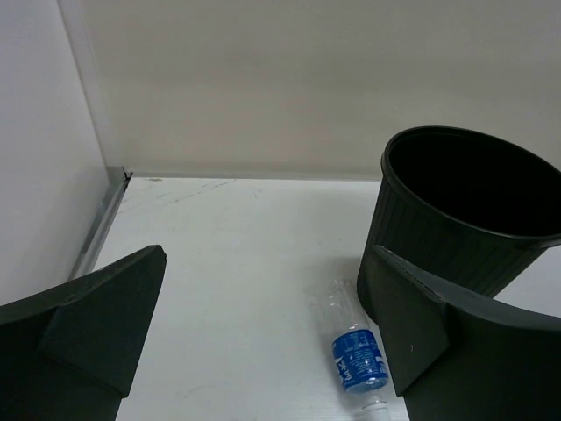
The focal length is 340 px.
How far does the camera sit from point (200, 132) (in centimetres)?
77.9

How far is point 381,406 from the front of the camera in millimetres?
438

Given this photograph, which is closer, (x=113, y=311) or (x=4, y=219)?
(x=113, y=311)

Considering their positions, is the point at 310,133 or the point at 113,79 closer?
the point at 113,79

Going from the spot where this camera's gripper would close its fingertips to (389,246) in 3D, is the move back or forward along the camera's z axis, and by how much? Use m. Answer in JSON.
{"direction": "forward", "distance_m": 0.314}

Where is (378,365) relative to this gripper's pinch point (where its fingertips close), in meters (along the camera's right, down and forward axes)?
(0.133, 0.184, 0.305)

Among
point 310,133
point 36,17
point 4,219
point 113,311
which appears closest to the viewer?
point 113,311

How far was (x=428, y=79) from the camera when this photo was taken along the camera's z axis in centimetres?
72.0

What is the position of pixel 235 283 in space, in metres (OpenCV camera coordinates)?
(-0.083, 0.120, 0.601)

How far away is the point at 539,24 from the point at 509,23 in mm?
61

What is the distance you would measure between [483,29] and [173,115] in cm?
64.9

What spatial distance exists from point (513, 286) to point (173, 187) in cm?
72.9

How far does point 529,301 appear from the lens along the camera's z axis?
0.622 metres

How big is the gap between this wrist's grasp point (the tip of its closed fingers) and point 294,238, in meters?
0.545

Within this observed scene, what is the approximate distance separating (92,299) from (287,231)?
24.41 inches

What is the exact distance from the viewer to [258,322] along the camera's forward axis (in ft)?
1.801

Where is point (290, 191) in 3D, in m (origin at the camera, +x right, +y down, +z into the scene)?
(0.018, -0.056, 0.806)

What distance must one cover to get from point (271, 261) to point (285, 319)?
123 mm

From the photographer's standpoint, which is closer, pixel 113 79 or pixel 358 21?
pixel 358 21

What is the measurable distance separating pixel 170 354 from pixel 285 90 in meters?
0.544

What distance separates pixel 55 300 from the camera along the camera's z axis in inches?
3.21

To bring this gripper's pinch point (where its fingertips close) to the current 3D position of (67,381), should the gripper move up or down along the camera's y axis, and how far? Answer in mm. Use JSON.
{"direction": "down", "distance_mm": 22}

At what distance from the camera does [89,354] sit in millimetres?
86

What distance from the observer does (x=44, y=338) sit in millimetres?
69

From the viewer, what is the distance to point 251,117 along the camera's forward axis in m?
0.757

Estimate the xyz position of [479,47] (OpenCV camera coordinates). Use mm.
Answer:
(396, -336, 681)

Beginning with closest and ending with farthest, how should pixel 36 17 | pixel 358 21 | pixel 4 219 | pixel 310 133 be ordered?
pixel 4 219, pixel 36 17, pixel 358 21, pixel 310 133
